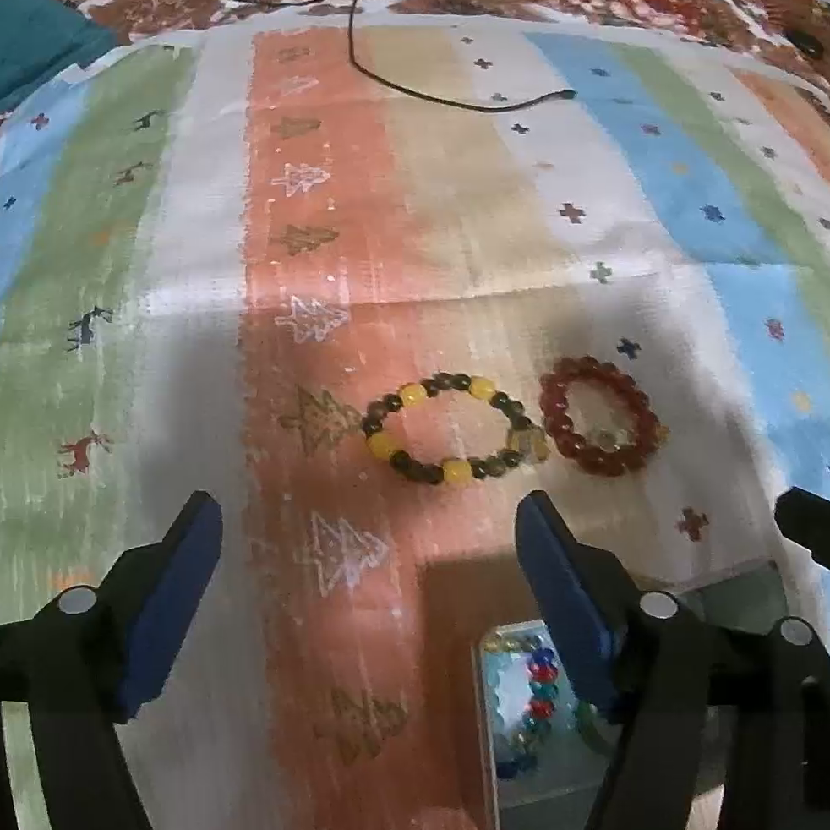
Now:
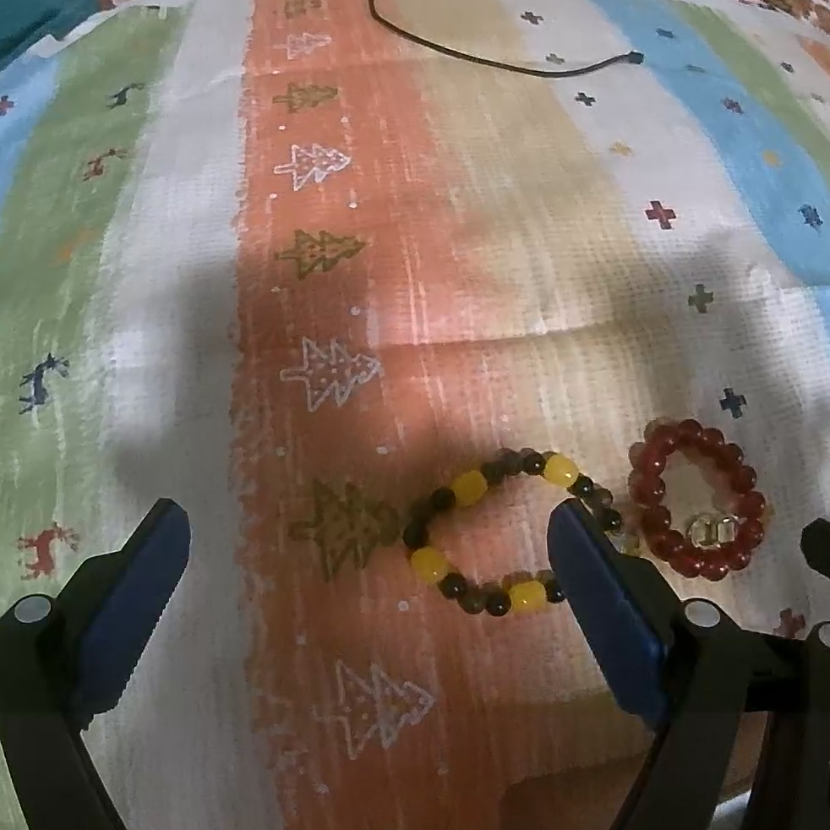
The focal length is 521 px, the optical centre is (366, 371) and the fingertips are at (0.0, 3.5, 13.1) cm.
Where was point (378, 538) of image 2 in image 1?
[345, 429]
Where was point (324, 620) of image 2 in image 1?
[303, 483]
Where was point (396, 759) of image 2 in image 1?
[359, 598]
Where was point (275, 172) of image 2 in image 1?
[272, 183]
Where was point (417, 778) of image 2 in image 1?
[375, 618]
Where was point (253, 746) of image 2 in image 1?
[245, 585]
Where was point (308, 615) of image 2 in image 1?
[292, 479]
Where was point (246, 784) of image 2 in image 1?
[236, 620]
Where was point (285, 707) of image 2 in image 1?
[272, 551]
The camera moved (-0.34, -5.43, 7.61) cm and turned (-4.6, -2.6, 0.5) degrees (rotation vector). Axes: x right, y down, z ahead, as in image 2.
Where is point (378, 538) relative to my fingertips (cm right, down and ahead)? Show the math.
Same point in image 1: (345, 429)
Lens distortion: small
Without the rotation = (345, 429) rotated by (4.6, 2.6, -0.5) degrees = (369, 387)
Parallax in y = 387 − 538 = -151 px
Pixels from centre = 387 − 371 = 16 px
Depth = (focal length × move down − pixels from centre × move ahead) / parallax = (521 × (-5.43) − 16 × 7.61) / (-151) = (-2829.03 − 121.76) / (-151) = -2950.79 / (-151) = 19.5 cm
Right of the camera ≈ 0.5 cm
Down from the camera ≈ 6.5 cm
From the fingertips = (right, down, depth) − fingertips = (0.5, 6.5, 19.5) − (0.0, 3.5, 13.1) = (0.5, 3.0, 6.4) cm
Between the fingers? no
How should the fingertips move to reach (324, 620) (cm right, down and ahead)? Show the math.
Same point in image 1: (303, 483)
Lens distortion: too large to triangulate
Depth by eye ≈ 17.2 cm
Right of the camera ≈ -1.5 cm
Down from the camera ≈ 9.0 cm
From the fingertips = (right, down, depth) − fingertips = (-1.5, 9.0, 17.2) − (0.0, 3.5, 13.1) = (-1.5, 5.5, 4.1) cm
Between the fingers? no
